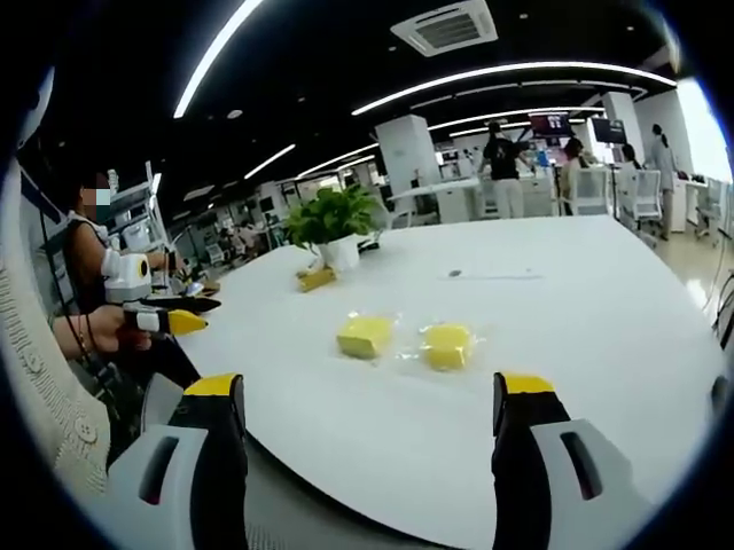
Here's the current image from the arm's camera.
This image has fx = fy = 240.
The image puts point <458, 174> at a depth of 516 cm.
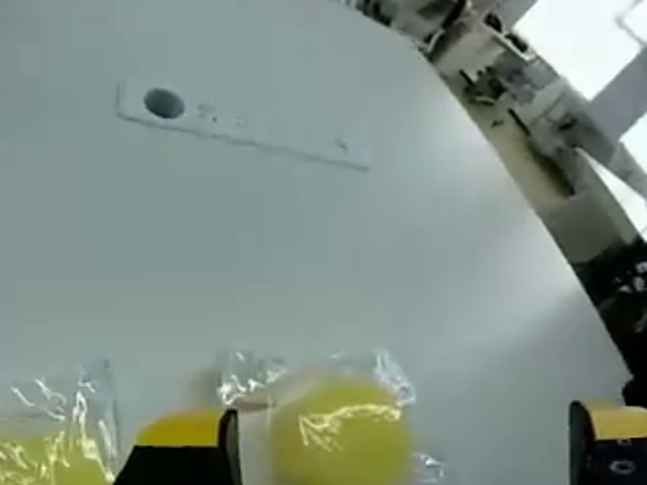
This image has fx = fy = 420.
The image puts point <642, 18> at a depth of 342 cm.
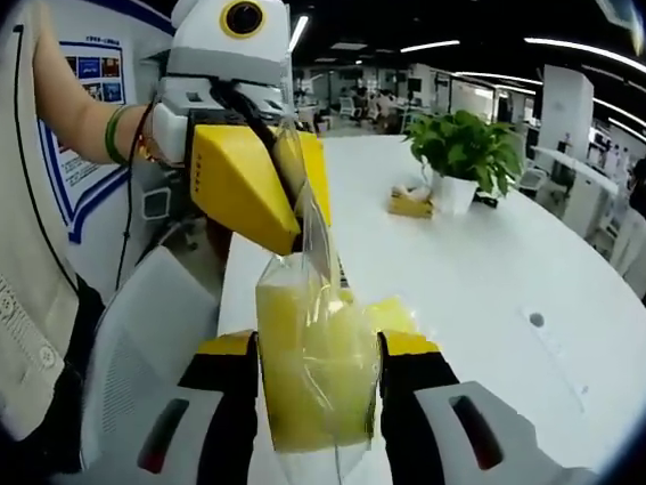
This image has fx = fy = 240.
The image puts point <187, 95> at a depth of 9 cm.
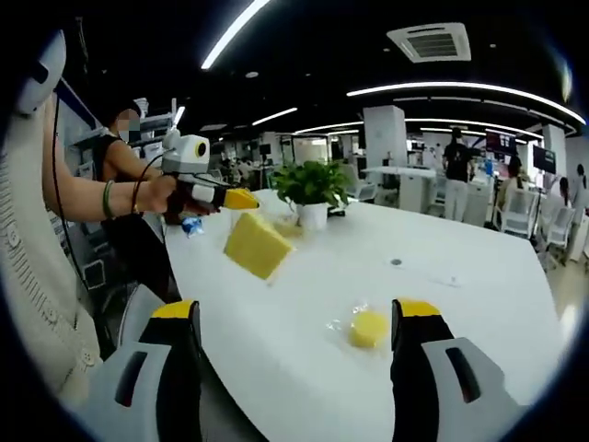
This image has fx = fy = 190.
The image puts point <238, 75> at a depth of 285 cm.
